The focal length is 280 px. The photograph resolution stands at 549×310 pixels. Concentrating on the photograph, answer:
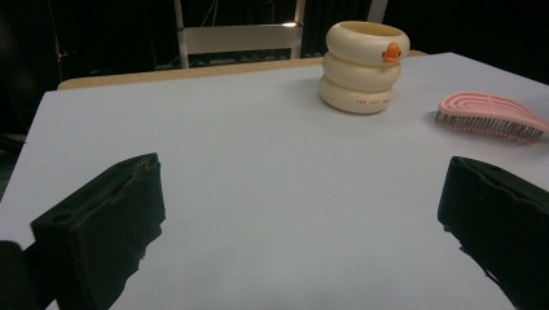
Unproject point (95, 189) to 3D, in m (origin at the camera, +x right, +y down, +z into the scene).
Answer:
(-0.043, 0.008, 0.067)

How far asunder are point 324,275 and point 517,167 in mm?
267

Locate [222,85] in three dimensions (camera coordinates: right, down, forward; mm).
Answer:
(-79, -105, 422)

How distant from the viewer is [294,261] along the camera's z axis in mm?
194

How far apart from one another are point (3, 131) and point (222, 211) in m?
1.458

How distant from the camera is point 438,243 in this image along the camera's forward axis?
214 mm

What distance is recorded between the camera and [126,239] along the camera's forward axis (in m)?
0.070

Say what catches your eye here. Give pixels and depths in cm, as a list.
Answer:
- brush (492, 116): 33.8 cm
- cup (363, 67): 33.7 cm

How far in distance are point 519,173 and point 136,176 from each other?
36.9 centimetres

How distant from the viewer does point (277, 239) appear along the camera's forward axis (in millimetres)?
208

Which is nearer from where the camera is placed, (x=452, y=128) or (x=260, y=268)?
(x=260, y=268)

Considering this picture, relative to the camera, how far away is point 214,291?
0.570 feet

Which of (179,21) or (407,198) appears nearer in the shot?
(407,198)

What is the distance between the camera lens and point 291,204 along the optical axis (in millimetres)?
236

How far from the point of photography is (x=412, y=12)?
4.569 feet

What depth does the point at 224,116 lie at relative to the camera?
348mm

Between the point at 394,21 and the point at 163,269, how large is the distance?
5.428ft

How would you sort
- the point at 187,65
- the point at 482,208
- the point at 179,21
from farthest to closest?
the point at 187,65
the point at 179,21
the point at 482,208
